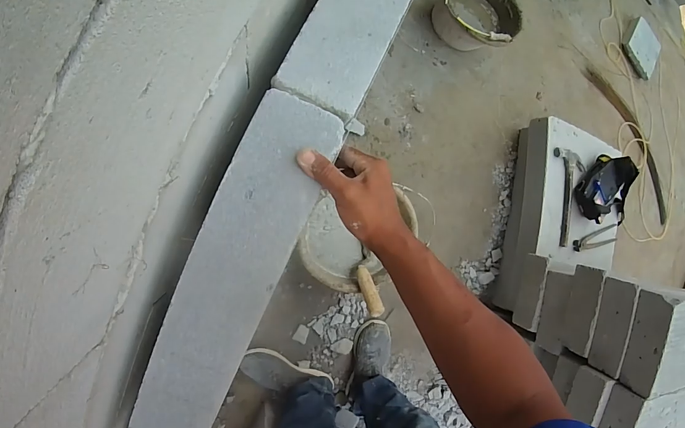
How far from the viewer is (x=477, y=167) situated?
45.16 inches

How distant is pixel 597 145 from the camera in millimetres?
1036

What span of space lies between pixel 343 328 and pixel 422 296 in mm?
740

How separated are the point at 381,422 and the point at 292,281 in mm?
452

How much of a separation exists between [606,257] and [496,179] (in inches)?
18.68

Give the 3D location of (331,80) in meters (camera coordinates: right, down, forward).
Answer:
(-0.010, -0.152, 0.413)

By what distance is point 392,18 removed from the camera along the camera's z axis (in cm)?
42.7

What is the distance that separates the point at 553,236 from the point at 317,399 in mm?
818

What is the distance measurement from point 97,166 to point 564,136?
3.874ft

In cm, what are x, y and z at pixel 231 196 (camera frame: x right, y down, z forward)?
(-11.6, -2.0, 38.9)

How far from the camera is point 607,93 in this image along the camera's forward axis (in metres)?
1.29

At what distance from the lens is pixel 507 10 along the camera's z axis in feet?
3.32

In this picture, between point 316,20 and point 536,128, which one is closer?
point 316,20

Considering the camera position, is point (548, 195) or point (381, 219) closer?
point (381, 219)

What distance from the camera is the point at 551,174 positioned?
3.236ft

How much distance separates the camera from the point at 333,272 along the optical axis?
917 millimetres

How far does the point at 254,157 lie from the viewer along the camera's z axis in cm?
39.6

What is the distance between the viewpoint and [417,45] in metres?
1.10

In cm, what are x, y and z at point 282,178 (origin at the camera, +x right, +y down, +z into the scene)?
(-6.3, -3.8, 40.1)

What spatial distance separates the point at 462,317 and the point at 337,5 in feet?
1.23

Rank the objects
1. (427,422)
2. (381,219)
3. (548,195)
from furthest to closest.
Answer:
1. (548,195)
2. (427,422)
3. (381,219)

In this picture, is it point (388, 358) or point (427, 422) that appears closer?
point (427, 422)

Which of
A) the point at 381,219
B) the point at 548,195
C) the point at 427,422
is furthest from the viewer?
the point at 548,195
